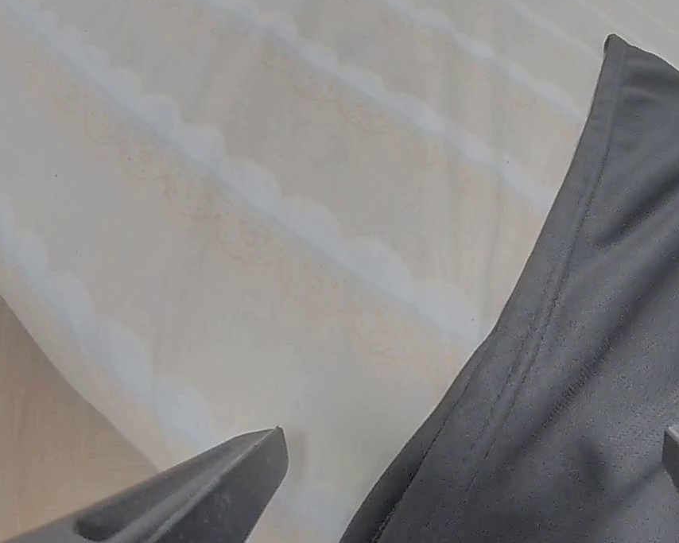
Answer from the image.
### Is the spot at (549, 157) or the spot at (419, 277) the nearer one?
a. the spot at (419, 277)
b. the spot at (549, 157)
a.

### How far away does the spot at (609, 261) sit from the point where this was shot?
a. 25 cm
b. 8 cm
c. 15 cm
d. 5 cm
c.

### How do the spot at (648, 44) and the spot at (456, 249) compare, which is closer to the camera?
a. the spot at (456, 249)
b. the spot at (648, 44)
a.

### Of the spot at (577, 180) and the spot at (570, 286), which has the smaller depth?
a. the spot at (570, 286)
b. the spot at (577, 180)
a.

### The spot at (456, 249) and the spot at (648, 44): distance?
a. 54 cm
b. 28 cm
b.

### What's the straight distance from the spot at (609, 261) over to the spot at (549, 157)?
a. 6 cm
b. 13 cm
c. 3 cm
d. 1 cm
a.

